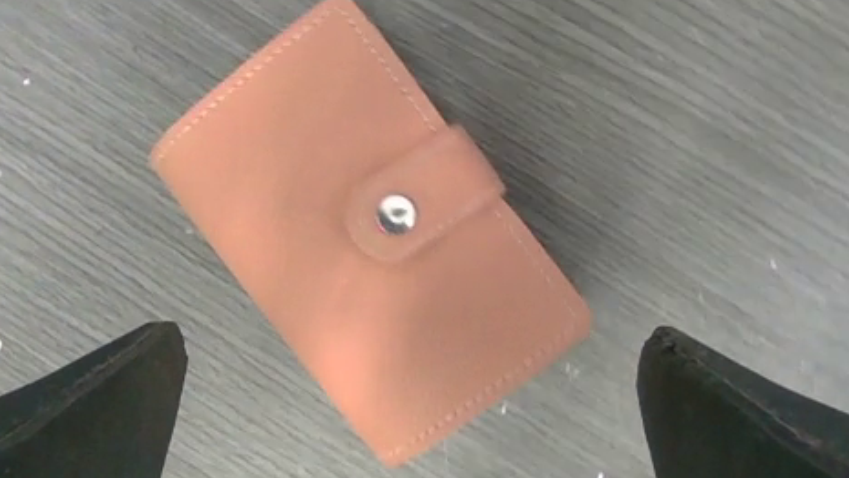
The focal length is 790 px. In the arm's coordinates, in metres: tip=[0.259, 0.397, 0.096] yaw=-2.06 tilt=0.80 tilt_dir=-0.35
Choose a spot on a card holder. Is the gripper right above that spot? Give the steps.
Card holder: at (340, 194)
Where the gripper would land: (432, 302)
Error right in the image ≈ -0.022 m
Error up in the image ≈ 0.027 m
Image right, in the arm's axes = (cos(yaw), sin(yaw)) = (cos(-2.06), sin(-2.06)) = (-0.470, -0.883)
Image up, in the arm's axes = (-sin(yaw), cos(yaw)) = (0.883, -0.470)
Move = error right × image right + error up × image up = -0.022 × (-0.470, -0.883) + 0.027 × (0.883, -0.470) = (0.034, 0.007) m
New position = tip + move = (0.259, 0.397) + (0.034, 0.007) = (0.293, 0.404) m
Length of the move = √(0.034² + 0.007²) = 0.035 m
Lined up (within 0.02 m)? 0.035 ≥ 0.02, so no
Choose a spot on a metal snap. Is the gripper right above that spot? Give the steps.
Metal snap: at (393, 212)
Where the gripper would land: (432, 302)
Error right in the image ≈ -0.009 m
Error up in the image ≈ 0.023 m
Image right, in the arm's axes = (cos(yaw), sin(yaw)) = (cos(-2.06), sin(-2.06)) = (-0.470, -0.883)
Image up, in the arm's axes = (-sin(yaw), cos(yaw)) = (0.883, -0.470)
Move = error right × image right + error up × image up = -0.009 × (-0.470, -0.883) + 0.023 × (0.883, -0.470) = (0.025, -0.003) m
New position = tip + move = (0.259, 0.397) + (0.025, -0.003) = (0.284, 0.394) m
Length of the move = √(0.025² + (-0.003)²) = 0.025 m
Lined up (within 0.02 m)? 0.025 ≥ 0.02, so no
